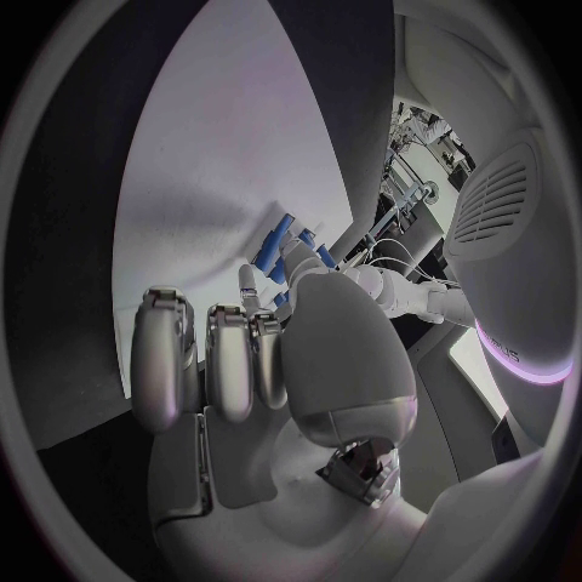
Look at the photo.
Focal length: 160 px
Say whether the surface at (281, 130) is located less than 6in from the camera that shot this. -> yep
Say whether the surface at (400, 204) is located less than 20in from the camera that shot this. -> nope
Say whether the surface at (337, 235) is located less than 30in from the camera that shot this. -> yep
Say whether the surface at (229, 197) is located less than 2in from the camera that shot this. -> nope
